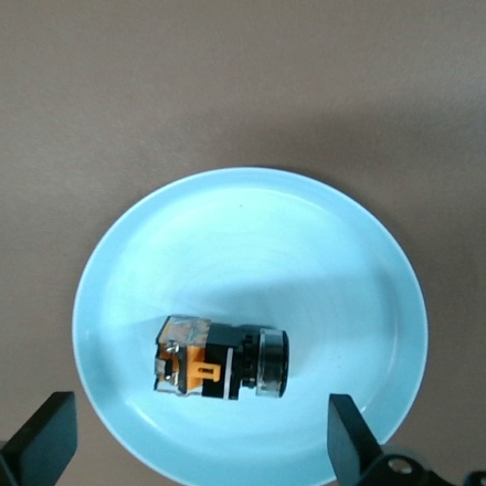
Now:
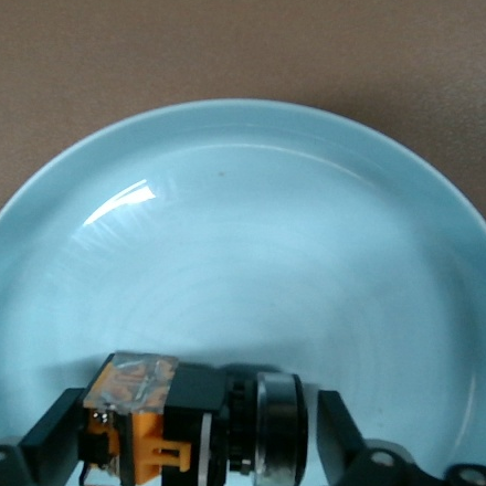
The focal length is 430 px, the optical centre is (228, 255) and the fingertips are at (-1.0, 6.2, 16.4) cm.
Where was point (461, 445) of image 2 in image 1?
[390, 373]
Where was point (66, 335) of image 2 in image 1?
[141, 303]
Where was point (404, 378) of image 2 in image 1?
[354, 334]
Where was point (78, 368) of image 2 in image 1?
[147, 324]
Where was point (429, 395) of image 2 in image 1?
[369, 345]
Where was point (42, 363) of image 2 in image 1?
[125, 320]
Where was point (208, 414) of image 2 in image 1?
[231, 348]
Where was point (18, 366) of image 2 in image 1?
[110, 321]
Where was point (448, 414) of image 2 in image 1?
[381, 356]
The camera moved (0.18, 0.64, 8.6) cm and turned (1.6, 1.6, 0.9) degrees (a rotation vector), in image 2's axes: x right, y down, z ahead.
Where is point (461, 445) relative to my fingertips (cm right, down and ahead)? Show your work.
Same point in image 1: (390, 373)
Lens distortion: small
Corrected for the turn = (390, 373) rotated by (-1.6, -1.6, -0.9) degrees = (380, 382)
Disparity in x = 380 - 461 = -81 px
Pixels from centre = 380 - 228 = 152 px
Depth = (focal length × move right - pixels from centre × move ahead) / disparity = (430 × 0.18 - 152 × 8.6) / (-81) = (77.4 - 1307.2) / (-81) = -1229.8 / (-81) = 15.2 cm
Right of the camera = (x - centre x) × depth / focal length = (461 - 228) × 15.2 / 430 = 8.2 cm
Down from the camera = (y - centre y) × depth / focal length = (445 - 255) × 15.2 / 430 = 6.7 cm
From the fingertips = (right, down, depth) - fingertips = (8.2, 6.7, 15.2) - (-1.0, 6.2, 16.4) = (9.2, 0.5, -1.2) cm
Between the fingers? no
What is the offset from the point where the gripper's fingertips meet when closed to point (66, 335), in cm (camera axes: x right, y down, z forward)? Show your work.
Same point in image 1: (141, 303)
Lens distortion: small
Corrected for the turn = (141, 303) rotated by (-1.6, -1.6, -0.9) degrees = (129, 317)
Disparity in x = 129 - 66 = 63 px
Pixels from centre = 129 - 228 = -99 px
Depth = (focal length × move right - pixels from centre × move ahead) / disparity = (430 × 0.18 - (-99) × 8.6) / 63 = (77.4 - (-851.4)) / 63 = 928.8 / 63 = 14.7 cm
Right of the camera = (x - centre x) × depth / focal length = (66 - 228) × 14.7 / 430 = -5.5 cm
Down from the camera = (y - centre y) × depth / focal length = (335 - 255) × 14.7 / 430 = 2.7 cm
From the fingertips = (right, down, depth) - fingertips = (-5.5, 2.7, 14.7) - (-1.0, 6.2, 16.4) = (-4.5, -3.5, -1.7) cm
Between the fingers? no
